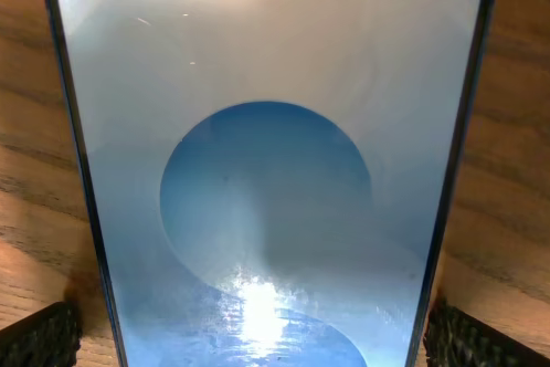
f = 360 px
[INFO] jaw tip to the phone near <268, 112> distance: 5.7 centimetres.
